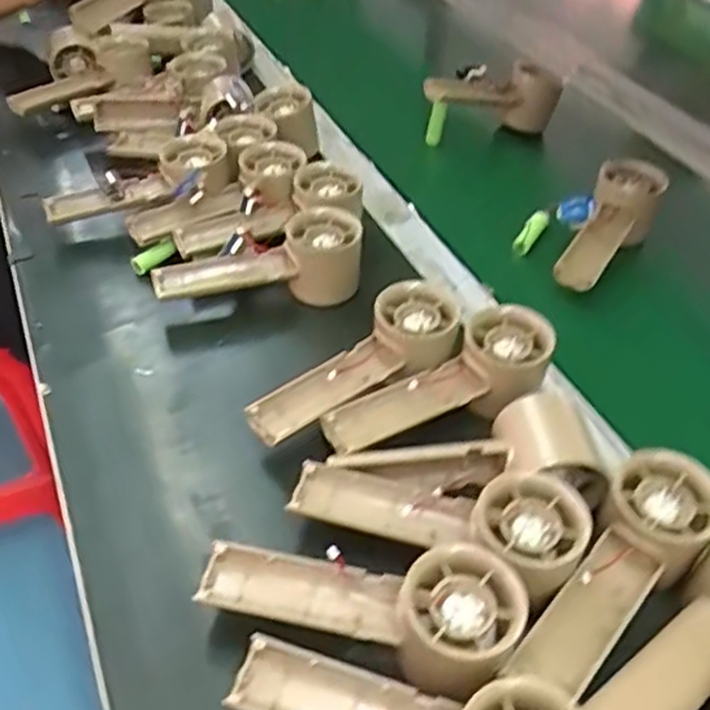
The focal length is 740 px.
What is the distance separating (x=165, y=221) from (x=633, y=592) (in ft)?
1.47

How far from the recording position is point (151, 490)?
0.46m

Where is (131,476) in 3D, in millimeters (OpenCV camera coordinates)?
(-139, 76, 465)

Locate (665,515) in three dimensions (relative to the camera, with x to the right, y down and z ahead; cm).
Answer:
(16.6, 8.6, 39.8)

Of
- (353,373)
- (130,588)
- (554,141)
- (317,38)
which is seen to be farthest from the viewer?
(317,38)

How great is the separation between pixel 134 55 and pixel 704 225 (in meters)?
0.60

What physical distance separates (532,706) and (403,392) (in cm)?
20.5

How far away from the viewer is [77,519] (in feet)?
1.46

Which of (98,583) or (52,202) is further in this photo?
(52,202)

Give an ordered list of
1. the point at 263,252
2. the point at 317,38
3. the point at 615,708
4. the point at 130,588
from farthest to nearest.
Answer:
the point at 317,38
the point at 263,252
the point at 130,588
the point at 615,708

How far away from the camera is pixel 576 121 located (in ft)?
2.68

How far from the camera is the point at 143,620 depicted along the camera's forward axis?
1.310 feet

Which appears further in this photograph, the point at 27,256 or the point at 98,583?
the point at 27,256

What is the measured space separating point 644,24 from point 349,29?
74.2 cm

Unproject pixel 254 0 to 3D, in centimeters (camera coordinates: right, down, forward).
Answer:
(-14.7, -51.6, 108.2)

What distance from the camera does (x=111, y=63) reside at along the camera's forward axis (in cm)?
80.7

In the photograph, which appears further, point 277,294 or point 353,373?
point 277,294

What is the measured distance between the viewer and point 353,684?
343 mm

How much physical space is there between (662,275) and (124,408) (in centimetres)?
48.7

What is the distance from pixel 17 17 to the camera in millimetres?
882

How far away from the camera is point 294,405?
18.68 inches

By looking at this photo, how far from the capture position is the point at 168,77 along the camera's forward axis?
2.547 feet

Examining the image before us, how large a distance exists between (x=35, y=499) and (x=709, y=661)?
109.5 centimetres
